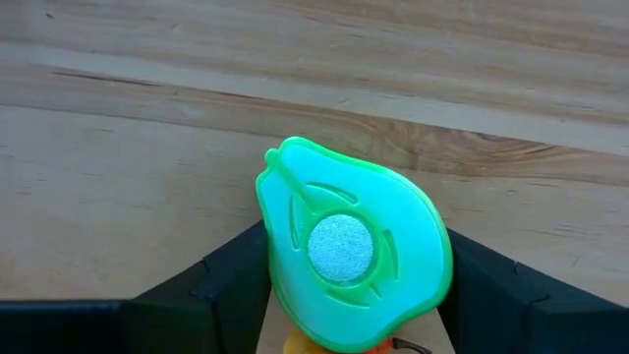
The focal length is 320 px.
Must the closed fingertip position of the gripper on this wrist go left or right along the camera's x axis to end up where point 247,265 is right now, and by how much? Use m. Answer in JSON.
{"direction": "left", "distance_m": 0.026}

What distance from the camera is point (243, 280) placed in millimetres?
70

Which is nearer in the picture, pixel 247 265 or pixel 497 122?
pixel 247 265

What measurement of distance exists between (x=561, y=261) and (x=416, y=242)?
6.8cm

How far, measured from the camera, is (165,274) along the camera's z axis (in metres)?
0.103

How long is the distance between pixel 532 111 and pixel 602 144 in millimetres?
27

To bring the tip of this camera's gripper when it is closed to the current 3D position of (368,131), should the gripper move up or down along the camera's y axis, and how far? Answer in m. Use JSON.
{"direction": "up", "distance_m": 0.034}

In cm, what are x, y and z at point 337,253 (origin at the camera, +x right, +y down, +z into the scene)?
(0.6, 1.9, 8.4)

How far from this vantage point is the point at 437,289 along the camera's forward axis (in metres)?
0.078

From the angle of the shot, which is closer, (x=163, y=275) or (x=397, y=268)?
(x=397, y=268)

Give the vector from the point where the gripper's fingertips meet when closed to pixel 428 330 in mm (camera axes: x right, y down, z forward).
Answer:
(29, 34, 1)

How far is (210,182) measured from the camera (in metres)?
0.099

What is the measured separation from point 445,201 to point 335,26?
65mm

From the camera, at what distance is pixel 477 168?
0.337ft

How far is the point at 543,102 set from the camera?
10.0 centimetres

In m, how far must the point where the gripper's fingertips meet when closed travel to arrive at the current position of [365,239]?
0.027

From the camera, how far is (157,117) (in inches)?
3.75

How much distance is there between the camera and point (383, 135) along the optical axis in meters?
0.099

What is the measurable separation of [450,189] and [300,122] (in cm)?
5.3

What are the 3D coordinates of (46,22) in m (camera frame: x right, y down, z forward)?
(-0.076, -0.045, 0.089)

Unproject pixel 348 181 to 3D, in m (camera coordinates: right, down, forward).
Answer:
(0.009, 0.000, 0.085)

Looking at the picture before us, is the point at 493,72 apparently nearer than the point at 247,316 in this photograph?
No

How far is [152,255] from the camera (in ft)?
0.334

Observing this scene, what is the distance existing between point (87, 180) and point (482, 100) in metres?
0.125

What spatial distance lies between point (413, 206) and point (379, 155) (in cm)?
2.5
